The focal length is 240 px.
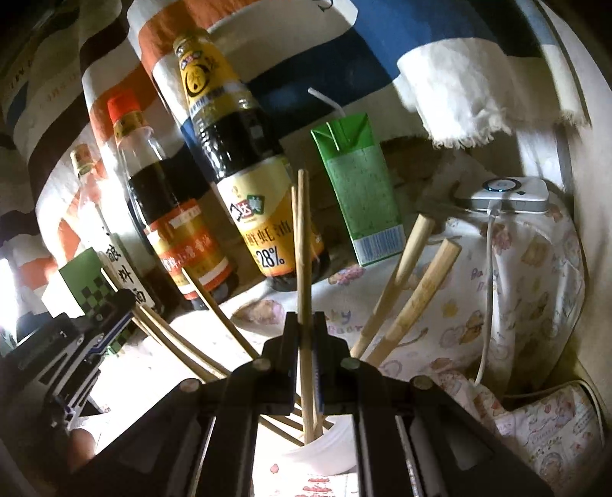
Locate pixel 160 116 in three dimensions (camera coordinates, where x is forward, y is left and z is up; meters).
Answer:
(0.188, 0.159, 0.157)

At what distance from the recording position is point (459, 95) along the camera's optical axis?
7.2 cm

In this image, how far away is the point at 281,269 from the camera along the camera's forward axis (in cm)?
17.9

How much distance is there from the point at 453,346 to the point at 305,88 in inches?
10.73

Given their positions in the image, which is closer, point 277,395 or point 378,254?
point 277,395

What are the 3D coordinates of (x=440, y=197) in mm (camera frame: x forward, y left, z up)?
(200, -136, 61)

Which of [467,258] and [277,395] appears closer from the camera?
[277,395]

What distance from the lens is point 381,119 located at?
0.170 meters

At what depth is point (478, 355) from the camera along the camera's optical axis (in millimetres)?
180

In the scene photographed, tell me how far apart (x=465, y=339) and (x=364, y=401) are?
7.20 inches

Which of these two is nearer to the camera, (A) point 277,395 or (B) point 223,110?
(A) point 277,395

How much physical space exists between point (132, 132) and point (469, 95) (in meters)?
0.266

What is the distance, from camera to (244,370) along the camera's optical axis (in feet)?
0.242

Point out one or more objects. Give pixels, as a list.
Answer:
- white cup (329, 451)

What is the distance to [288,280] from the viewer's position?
183 millimetres

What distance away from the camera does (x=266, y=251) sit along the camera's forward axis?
0.174 metres

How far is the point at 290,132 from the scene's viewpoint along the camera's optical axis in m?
0.191

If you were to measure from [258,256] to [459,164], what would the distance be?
236 millimetres
